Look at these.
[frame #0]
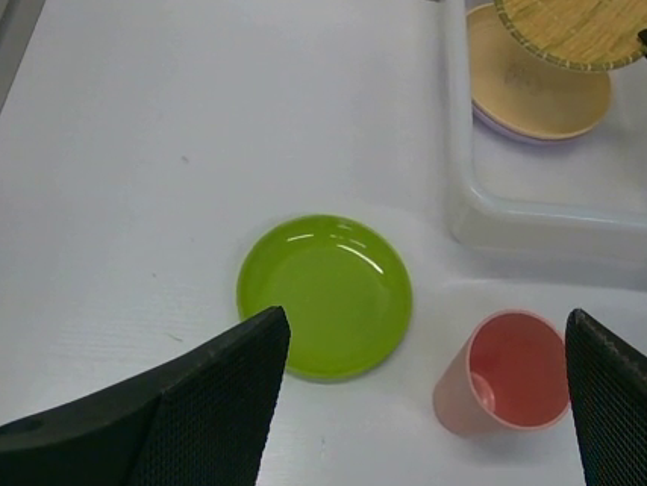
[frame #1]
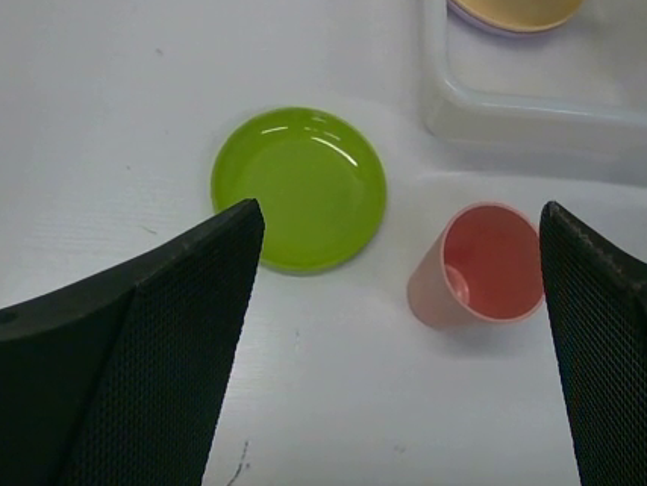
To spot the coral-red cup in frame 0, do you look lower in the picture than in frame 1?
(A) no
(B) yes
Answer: (B) yes
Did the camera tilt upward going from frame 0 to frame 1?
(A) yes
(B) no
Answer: (B) no
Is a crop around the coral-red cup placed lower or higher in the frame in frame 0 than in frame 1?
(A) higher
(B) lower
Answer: (B) lower
